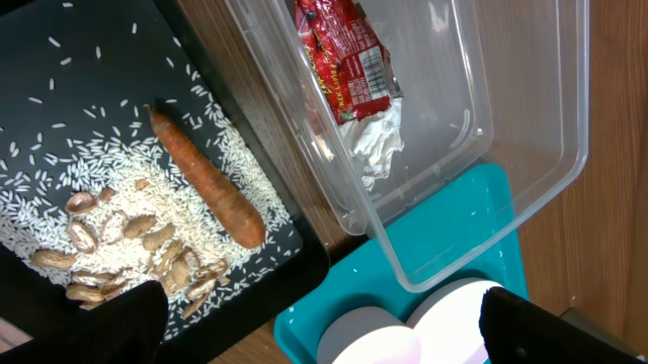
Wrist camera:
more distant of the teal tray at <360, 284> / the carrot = The teal tray
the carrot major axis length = 5 in
